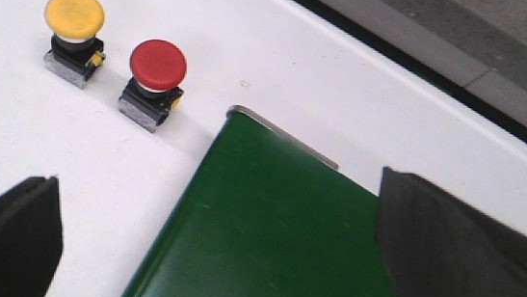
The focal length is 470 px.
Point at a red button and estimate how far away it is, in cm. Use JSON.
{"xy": [157, 62], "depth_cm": 31.6}
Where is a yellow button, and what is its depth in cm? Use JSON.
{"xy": [74, 13], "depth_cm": 31.8}
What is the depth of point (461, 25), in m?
0.407
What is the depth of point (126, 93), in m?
0.345
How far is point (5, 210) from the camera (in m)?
0.090
